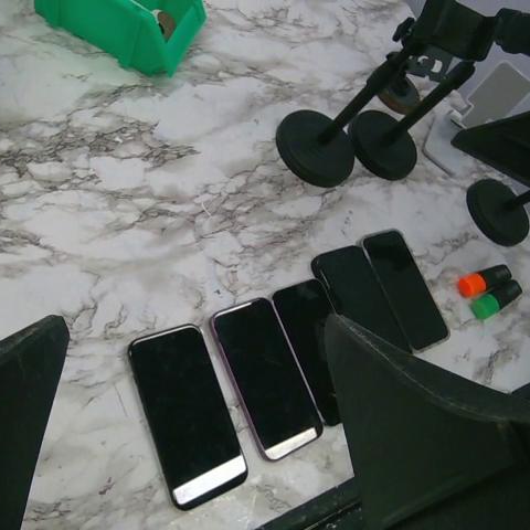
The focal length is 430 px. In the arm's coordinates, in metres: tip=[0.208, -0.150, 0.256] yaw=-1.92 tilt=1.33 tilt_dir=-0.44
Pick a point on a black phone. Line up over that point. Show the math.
Black phone: at (402, 281)
Going straight down, the gripper lands at: (101, 410)
Offset right in the image ≈ 0.338 m
Offset up in the image ≈ 0.165 m
Image right, in the arm's axes = (cos(yaw), sin(yaw)) = (cos(-1.92), sin(-1.92)) = (-0.342, -0.940)
Image up, in the arm's axes = (-sin(yaw), cos(yaw)) = (0.940, -0.342)
Move = offset right × image right + offset up × image up = 0.338 × (-0.342, -0.940) + 0.165 × (0.940, -0.342) = (0.040, -0.374) m
Target = tip + move = (0.208, -0.150) + (0.040, -0.374) = (0.248, -0.524) m
Distance to move = √(0.040² + (-0.374)²) = 0.376 m
Already lined up (within 0.02 m)? 0.376 ≥ 0.02, so no
